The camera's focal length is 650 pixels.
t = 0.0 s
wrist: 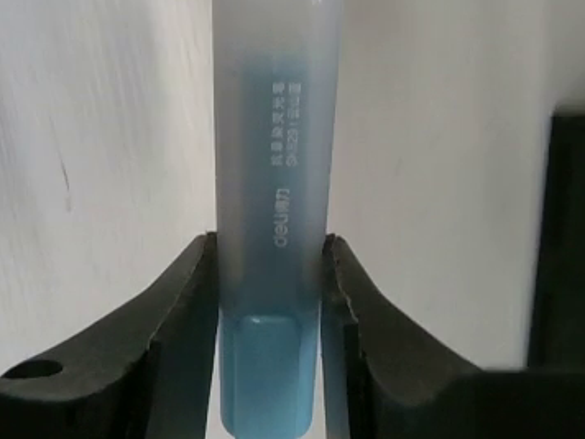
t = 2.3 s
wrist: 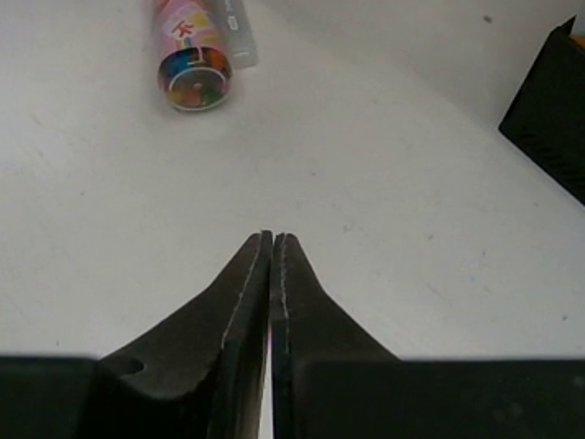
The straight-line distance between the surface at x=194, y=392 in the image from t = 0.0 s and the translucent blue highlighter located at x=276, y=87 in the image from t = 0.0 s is two inches.
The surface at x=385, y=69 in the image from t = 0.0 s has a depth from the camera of twelve inches.
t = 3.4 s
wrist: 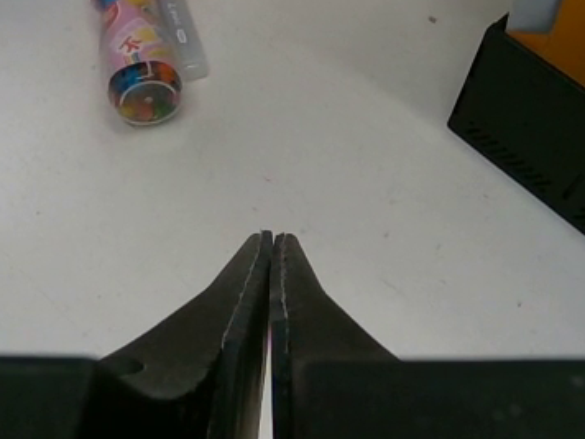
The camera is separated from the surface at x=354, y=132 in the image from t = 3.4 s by sixteen inches.
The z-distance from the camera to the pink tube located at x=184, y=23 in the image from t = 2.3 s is fifteen inches.
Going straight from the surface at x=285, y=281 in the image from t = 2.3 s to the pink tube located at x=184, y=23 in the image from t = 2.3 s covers twelve inches.
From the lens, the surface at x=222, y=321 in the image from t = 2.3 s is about four inches away.
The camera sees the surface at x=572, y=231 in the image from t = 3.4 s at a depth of fifteen inches.
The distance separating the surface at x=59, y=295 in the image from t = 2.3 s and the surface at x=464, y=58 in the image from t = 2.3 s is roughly eleven inches.
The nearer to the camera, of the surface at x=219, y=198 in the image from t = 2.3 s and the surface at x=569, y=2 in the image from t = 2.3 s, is the surface at x=219, y=198 in the image from t = 2.3 s.
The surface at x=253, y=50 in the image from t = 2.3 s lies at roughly sixteen inches from the camera.
